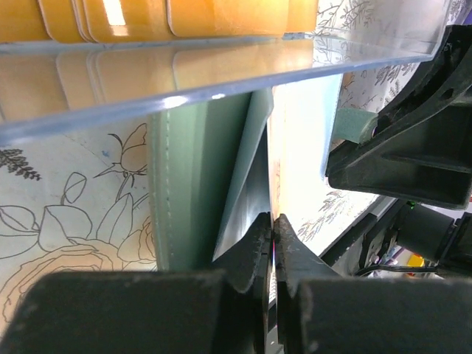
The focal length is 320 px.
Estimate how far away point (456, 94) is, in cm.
16.2
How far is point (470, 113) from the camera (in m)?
0.174
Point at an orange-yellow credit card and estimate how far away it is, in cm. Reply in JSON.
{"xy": [123, 20], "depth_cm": 8.0}
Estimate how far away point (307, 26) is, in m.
0.140
